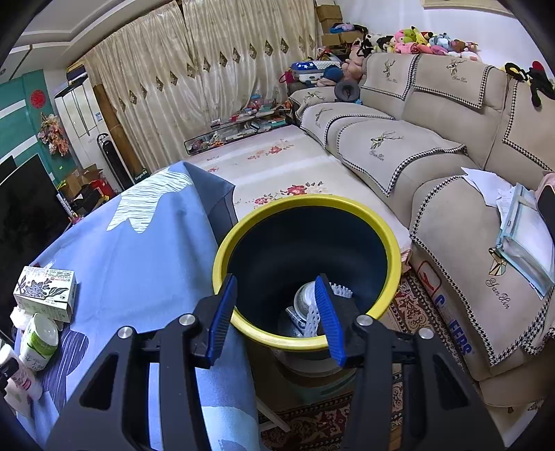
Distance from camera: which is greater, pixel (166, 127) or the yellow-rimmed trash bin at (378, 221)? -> pixel (166, 127)
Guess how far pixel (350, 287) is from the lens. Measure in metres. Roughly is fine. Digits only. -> 0.36
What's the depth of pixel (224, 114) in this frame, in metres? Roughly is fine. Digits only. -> 2.41
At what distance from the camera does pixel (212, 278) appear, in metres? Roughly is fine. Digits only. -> 0.25
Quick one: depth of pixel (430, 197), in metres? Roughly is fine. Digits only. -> 0.59
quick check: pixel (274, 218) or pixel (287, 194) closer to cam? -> pixel (274, 218)
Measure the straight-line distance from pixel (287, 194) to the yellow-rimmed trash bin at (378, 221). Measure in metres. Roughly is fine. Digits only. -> 0.97
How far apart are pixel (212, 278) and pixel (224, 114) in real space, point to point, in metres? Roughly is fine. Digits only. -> 2.69
